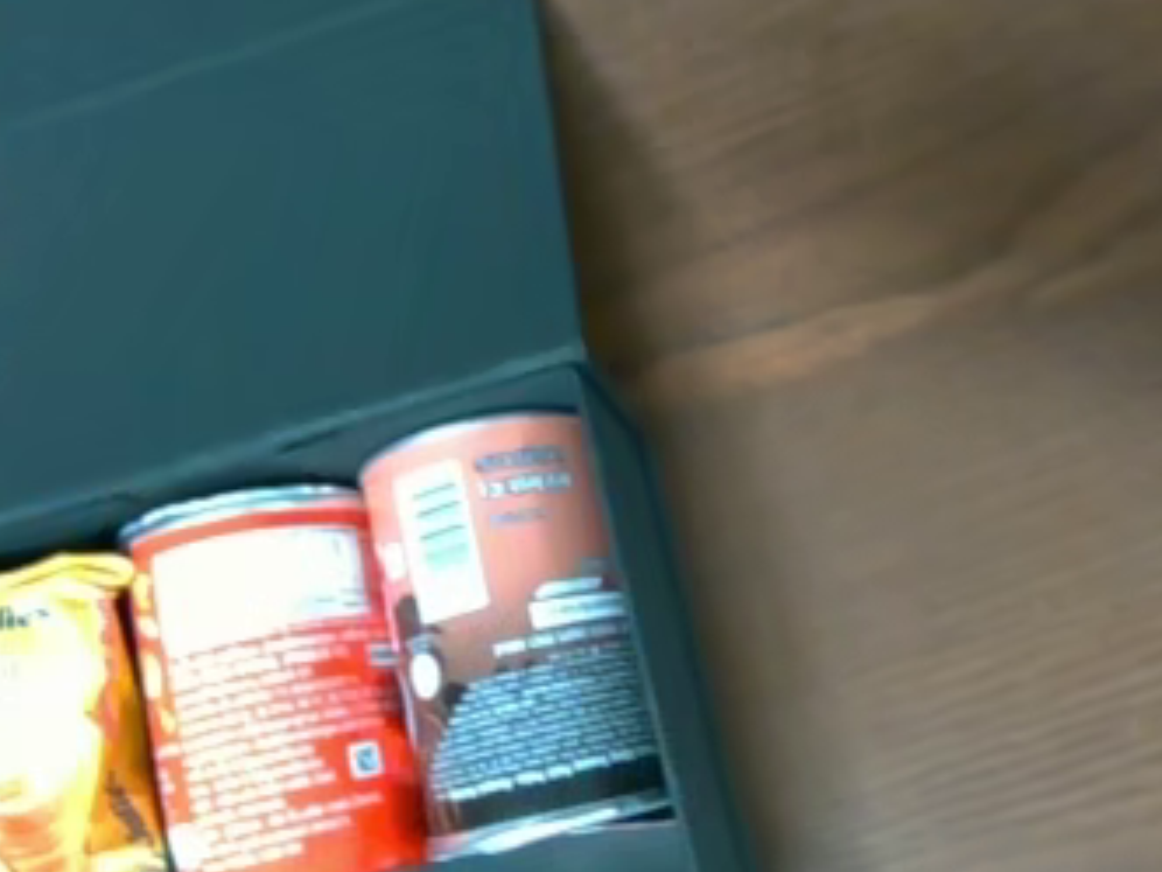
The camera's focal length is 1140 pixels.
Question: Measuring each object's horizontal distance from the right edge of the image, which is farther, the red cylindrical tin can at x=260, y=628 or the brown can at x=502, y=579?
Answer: The red cylindrical tin can

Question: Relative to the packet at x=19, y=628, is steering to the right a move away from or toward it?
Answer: Away from

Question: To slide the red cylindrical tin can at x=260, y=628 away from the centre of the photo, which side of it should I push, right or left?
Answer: Right

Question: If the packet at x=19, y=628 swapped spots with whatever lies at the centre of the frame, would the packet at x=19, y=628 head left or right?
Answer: Right

